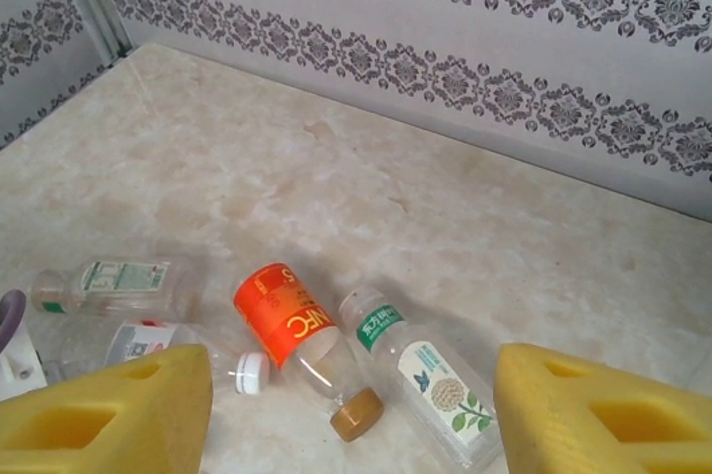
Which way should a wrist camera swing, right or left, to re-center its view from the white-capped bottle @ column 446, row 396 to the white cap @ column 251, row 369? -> left
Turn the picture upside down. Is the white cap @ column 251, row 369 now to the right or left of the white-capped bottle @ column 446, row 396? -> right
